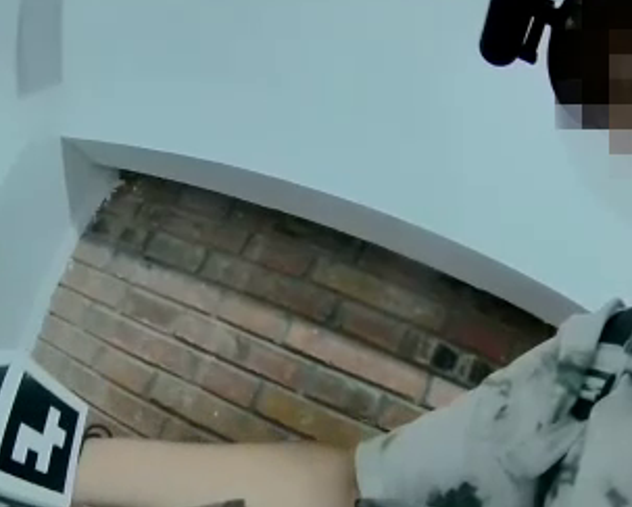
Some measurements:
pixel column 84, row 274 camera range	0.541 m
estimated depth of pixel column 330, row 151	0.437 m
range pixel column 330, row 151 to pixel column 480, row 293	0.336 m
